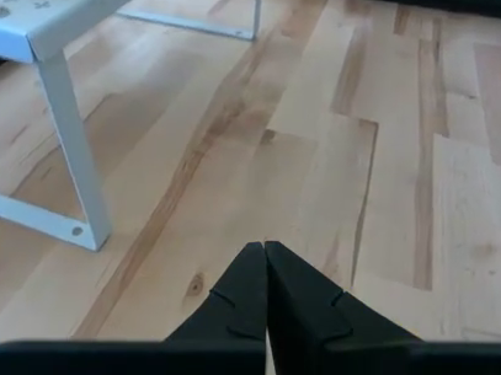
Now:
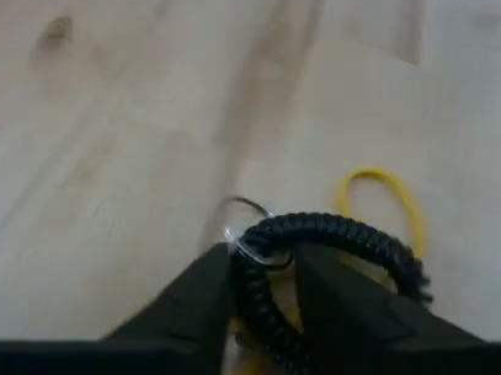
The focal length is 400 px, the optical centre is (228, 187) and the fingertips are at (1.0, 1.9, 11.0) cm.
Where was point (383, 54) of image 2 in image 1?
[404, 284]
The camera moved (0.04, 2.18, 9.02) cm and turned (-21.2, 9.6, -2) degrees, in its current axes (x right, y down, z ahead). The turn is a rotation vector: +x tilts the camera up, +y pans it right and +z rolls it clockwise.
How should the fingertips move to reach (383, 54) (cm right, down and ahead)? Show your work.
Same point in image 1: (404, 284)
Lens distortion: small
Without the rotation = (404, 284) rotated by (21.2, -9.6, 2) degrees = (325, 137)
Shift in y = 137 - 54 = 83 px
Pixels from centre = 137 - 187 = -50 px
Depth = (focal length * move down - pixels from centre * move ahead) / shift = (400 * 2.18 - (-50) * 9.02) / 83 = (872 - (-451)) / 83 = 1323 / 83 = 15.9 cm
Right of the camera = (x - centre x) * depth / focal length = (383 - 228) * 15.9 / 400 = 6.2 cm
Down from the camera = (y - centre y) * depth / focal length = (54 - 187) * 15.9 / 400 = -5.3 cm
From the fingertips = (right, down, depth) - fingertips = (6.2, -5.3, 15.9) - (1.0, 1.9, 11.0) = (5.2, -7.2, 4.9) cm
Between the fingers? no
